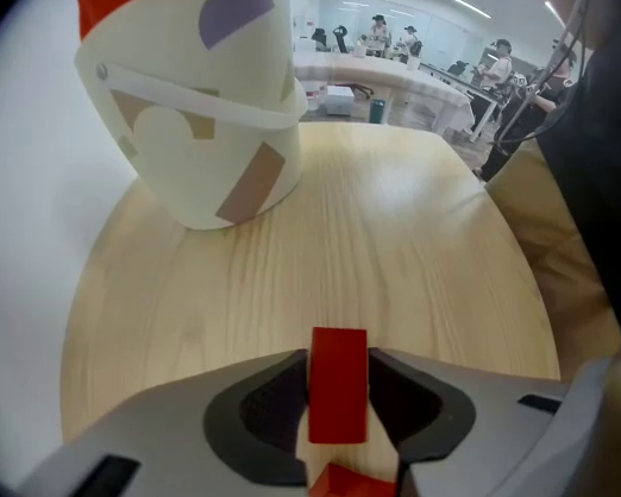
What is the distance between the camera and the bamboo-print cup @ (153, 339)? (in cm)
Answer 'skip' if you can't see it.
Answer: skip
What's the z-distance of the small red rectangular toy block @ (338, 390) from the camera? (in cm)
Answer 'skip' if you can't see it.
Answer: About 7.5 cm.
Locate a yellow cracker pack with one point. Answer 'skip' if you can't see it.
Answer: skip
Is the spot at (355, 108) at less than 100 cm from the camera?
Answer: No.
